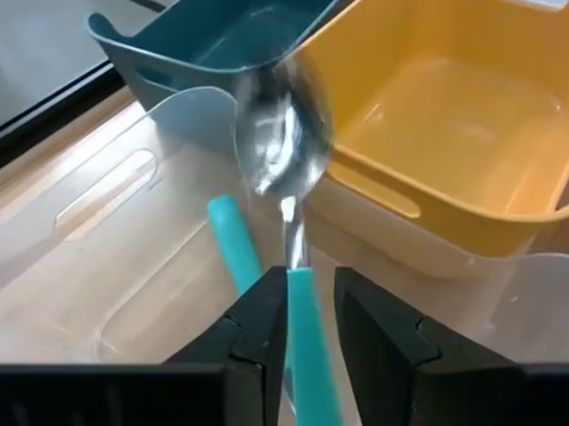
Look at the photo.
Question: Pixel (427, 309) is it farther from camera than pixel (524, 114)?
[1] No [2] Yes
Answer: [1] No

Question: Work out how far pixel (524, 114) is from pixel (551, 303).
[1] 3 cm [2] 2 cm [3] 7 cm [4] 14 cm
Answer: [4] 14 cm

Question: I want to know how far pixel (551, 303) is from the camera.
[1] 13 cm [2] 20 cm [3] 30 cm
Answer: [2] 20 cm

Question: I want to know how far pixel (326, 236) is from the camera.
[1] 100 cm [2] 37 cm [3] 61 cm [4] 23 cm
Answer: [4] 23 cm

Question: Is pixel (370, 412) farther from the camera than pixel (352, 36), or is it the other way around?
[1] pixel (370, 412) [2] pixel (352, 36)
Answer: [2] pixel (352, 36)

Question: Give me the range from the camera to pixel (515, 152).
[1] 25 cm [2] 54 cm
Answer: [1] 25 cm

